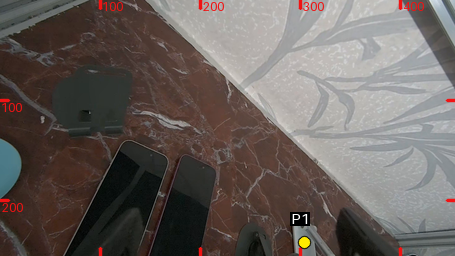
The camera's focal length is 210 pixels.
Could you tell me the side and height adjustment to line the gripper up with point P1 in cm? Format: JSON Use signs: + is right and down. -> {"right_cm": 14, "down_cm": 35}
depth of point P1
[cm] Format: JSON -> {"estimate_cm": 43}
